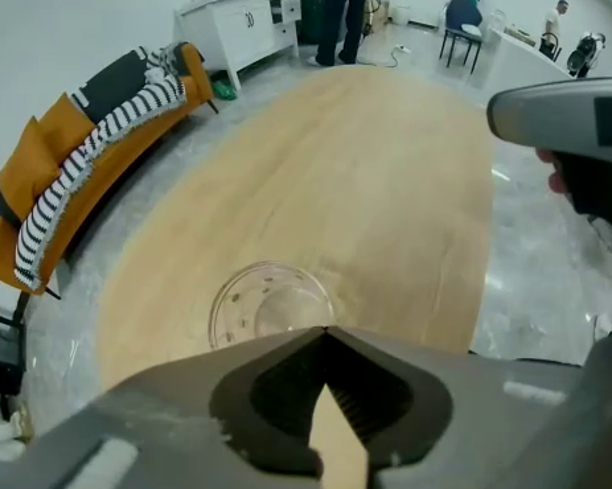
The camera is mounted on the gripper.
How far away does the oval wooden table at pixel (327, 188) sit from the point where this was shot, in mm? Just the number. 265
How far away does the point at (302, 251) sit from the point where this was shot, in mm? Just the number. 234
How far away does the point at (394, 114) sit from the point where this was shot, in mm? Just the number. 322
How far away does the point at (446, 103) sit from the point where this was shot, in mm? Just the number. 336
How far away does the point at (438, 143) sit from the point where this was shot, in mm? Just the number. 283
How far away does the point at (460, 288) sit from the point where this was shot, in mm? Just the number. 193
